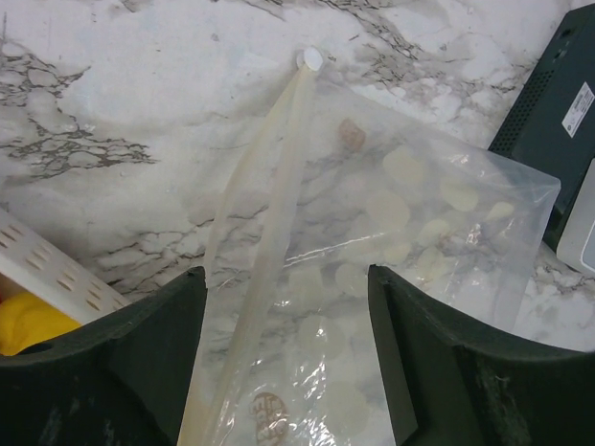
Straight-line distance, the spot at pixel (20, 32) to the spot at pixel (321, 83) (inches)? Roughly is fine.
about 7 inches
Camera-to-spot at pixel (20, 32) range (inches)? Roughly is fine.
about 7 inches
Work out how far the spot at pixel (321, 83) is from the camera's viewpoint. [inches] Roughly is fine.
about 10 inches
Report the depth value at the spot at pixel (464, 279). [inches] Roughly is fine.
about 14 inches
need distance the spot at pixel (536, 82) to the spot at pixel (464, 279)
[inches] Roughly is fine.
about 7 inches
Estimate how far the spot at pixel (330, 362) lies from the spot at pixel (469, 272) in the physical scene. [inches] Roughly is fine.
about 6 inches
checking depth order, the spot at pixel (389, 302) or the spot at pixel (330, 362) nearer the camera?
the spot at pixel (389, 302)
